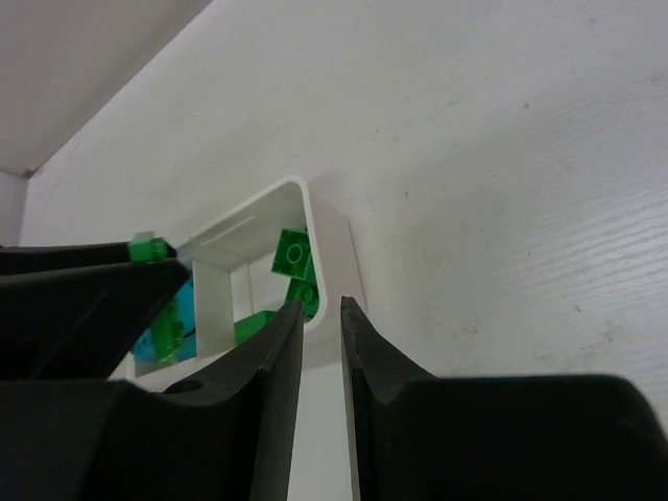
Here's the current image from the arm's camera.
Input: So how far away from us is the spot at pixel (268, 70) in this picture?
Output: 39.4cm.
Input: For this image, is the camera closer to the spot at pixel (185, 57) or not, when compared with the spot at pixel (478, 55)? Write 1 for yes and 0 for no.
Output: 0
Input: What's the spatial distance between the spot at pixel (454, 87) and the spot at pixel (268, 70)?
Output: 20.0cm.
Input: Less than 10cm between the lens and the spot at pixel (454, 87)? Write 1 for yes and 0 for no.
Output: 0
